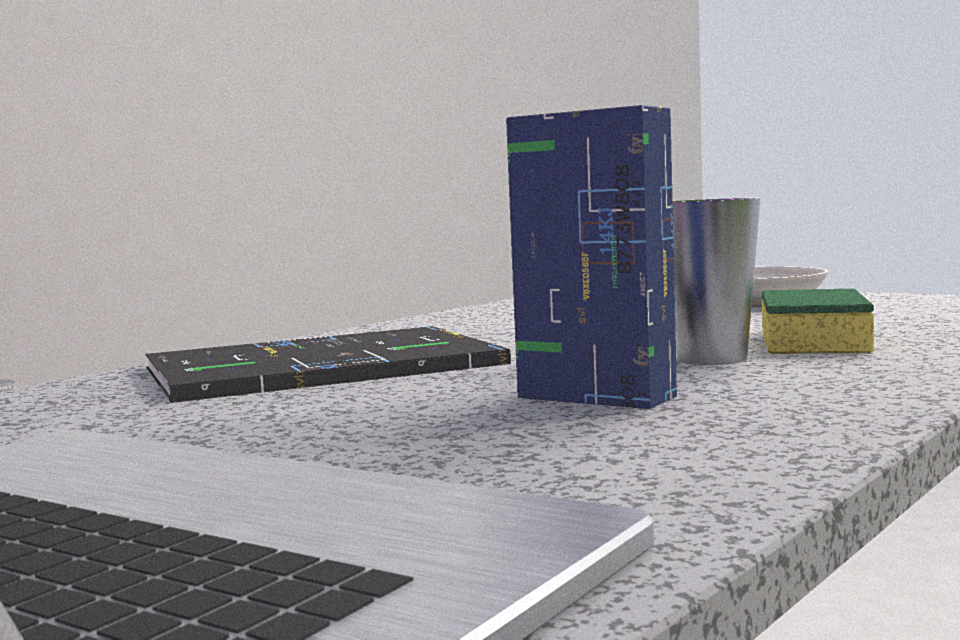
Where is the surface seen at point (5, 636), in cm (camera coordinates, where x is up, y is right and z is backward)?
(-5.0, -7.5, -16.7)

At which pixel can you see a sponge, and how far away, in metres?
(817, 321), 0.762 metres

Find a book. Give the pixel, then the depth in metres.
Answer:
(317, 362), 0.756 metres

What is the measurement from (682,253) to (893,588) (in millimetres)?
1734

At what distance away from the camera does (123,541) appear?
1.216ft

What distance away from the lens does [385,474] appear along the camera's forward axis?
0.444 meters

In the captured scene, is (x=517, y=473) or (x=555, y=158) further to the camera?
(x=555, y=158)

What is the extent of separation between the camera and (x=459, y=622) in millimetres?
288

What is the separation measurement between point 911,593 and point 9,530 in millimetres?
2120

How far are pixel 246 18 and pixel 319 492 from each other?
387.8cm

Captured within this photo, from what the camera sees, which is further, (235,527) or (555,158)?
(555,158)

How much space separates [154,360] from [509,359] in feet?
0.884

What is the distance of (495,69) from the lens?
492.3 cm

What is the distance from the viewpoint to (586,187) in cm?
60.8

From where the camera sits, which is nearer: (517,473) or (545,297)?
(517,473)

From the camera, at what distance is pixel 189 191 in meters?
3.891

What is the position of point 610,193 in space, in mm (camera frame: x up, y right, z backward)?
(72, 74, -600)

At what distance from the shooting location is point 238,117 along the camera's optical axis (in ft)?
13.164

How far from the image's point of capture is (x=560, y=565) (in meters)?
0.328
